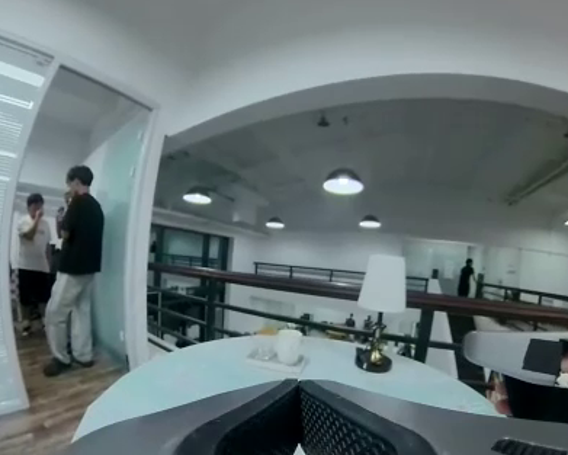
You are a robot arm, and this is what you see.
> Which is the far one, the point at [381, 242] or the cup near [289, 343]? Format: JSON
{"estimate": "point at [381, 242]"}
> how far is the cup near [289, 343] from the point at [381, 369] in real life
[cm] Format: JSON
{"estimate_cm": 30.4}
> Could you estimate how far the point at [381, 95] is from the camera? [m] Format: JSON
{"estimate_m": 1.211}
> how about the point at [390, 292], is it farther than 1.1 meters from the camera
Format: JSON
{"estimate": false}
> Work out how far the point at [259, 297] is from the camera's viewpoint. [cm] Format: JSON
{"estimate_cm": 682.9}
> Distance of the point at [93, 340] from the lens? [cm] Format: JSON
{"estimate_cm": 169.7}
